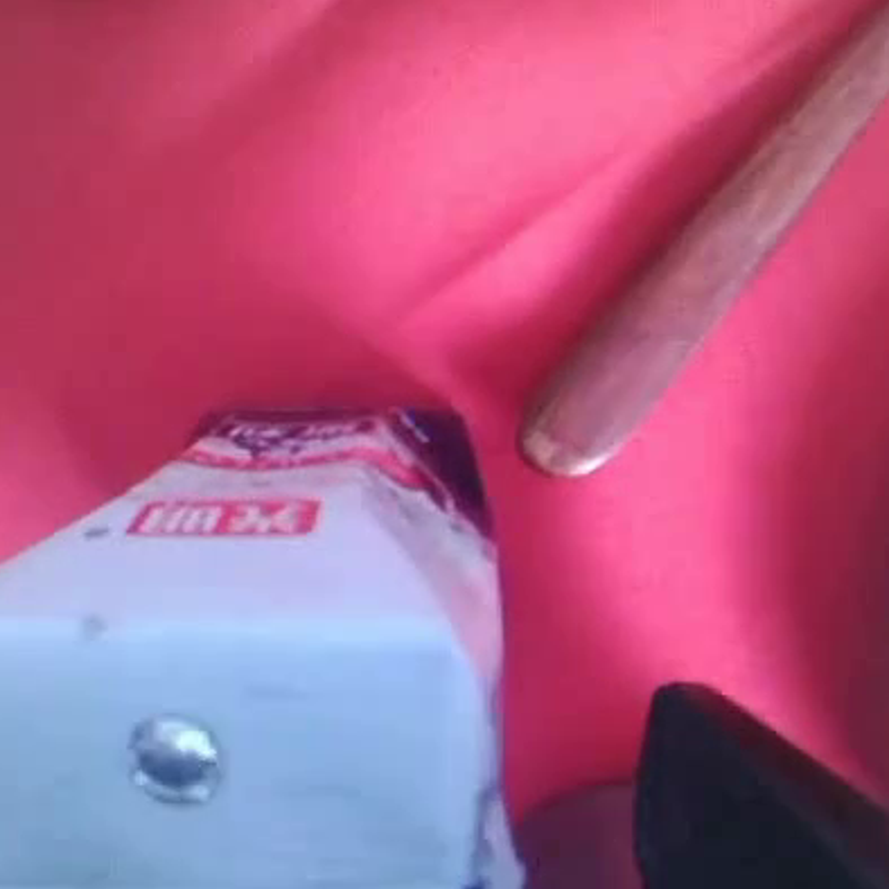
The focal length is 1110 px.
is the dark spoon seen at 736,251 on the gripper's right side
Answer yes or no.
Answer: Yes
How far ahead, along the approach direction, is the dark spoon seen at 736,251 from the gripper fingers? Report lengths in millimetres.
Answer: 61
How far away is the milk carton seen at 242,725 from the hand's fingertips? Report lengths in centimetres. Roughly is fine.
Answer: 4
